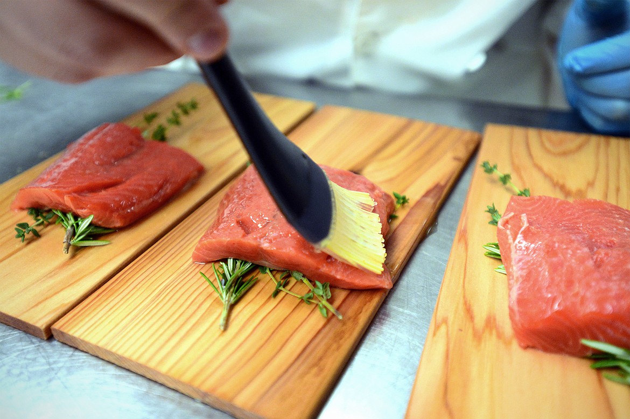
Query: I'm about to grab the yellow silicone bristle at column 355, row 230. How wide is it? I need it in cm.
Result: 3.3 cm.
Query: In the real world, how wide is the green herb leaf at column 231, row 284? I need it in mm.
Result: 27 mm.
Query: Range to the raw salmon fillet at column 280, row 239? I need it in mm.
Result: 368 mm.
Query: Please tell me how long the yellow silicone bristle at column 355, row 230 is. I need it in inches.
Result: 1.9 in.
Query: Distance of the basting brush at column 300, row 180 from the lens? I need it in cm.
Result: 34.3 cm.
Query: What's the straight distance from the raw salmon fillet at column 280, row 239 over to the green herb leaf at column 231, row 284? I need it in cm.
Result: 3.5 cm.
